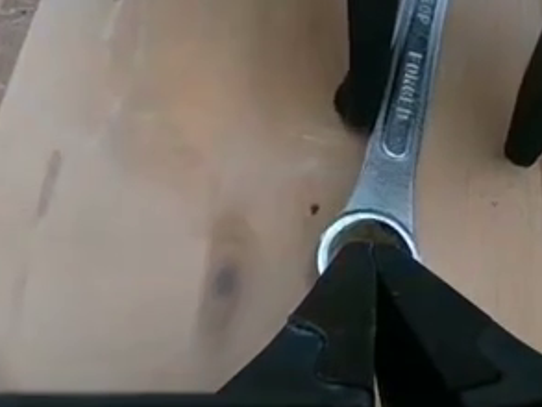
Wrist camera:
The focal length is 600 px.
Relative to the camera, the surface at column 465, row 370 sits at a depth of 6.2 centimeters.
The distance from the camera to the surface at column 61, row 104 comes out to 13.1 centimeters.
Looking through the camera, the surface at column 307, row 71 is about 14.1 centimeters away.
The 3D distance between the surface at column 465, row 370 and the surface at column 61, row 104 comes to 10.2 centimeters.
